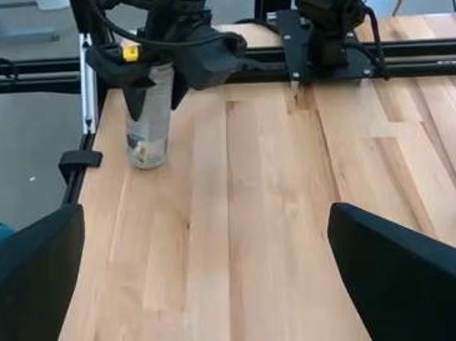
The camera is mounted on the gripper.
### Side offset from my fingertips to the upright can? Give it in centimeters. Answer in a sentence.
Compared with the fingertips, the upright can sits off to the side by 4.2 cm to the left.

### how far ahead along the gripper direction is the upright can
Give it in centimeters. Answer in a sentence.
Ignoring sideways offset, the upright can is ahead of the fingertips along the approach axis by 36.7 cm.

